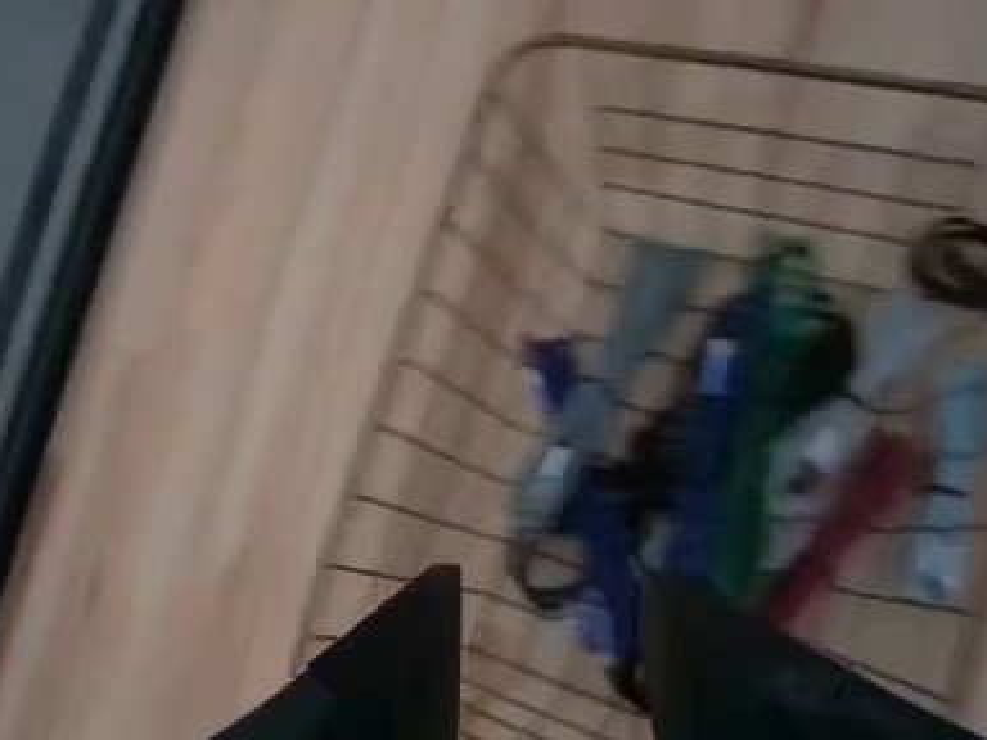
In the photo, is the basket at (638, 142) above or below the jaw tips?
above
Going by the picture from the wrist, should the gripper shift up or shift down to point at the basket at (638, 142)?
up
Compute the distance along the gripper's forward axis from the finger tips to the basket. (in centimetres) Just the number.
37.9
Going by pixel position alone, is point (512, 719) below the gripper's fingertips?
yes
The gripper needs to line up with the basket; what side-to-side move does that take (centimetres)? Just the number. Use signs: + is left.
-6.9
